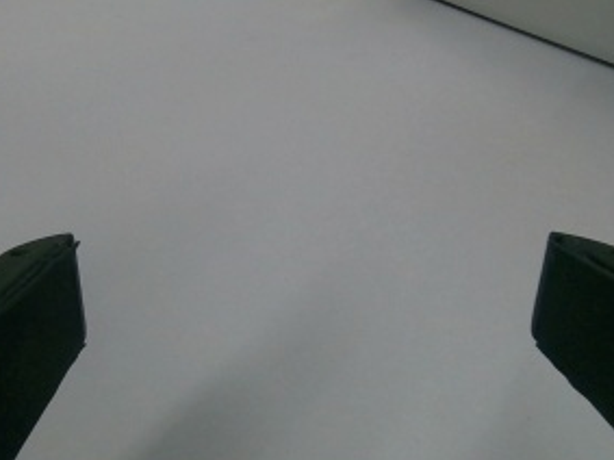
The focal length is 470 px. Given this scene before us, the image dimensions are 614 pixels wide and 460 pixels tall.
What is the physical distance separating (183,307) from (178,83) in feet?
0.50

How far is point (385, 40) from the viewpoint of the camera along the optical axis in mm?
345

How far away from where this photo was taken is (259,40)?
0.32 meters

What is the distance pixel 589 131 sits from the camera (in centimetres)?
29.8

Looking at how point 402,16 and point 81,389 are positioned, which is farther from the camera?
point 402,16

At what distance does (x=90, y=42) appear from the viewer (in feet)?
0.92

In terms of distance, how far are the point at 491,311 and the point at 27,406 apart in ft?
0.54

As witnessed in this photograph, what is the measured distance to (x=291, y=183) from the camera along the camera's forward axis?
0.22 m

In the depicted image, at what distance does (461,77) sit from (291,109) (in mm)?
130

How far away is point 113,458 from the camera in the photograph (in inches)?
4.98

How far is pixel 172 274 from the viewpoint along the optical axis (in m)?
0.17

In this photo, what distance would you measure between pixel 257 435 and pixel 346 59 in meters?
0.25

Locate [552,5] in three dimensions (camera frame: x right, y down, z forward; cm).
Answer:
(18.0, -16.7, 36.5)

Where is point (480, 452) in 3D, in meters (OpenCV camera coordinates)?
(0.052, 0.067, 0.149)

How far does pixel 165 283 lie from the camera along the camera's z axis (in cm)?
17.0

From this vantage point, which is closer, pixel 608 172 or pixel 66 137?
pixel 66 137

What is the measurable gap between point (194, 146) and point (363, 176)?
0.276ft

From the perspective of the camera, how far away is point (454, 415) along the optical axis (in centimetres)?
15.6

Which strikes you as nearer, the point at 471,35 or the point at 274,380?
the point at 274,380

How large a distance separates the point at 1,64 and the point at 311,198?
19.6 centimetres

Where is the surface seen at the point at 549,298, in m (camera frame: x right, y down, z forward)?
(0.045, 0.013, 0.092)

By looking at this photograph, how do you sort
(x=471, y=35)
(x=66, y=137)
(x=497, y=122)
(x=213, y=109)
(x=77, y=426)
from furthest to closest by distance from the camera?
(x=471, y=35) > (x=497, y=122) > (x=213, y=109) > (x=66, y=137) > (x=77, y=426)

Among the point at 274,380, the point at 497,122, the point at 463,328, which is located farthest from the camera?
the point at 497,122
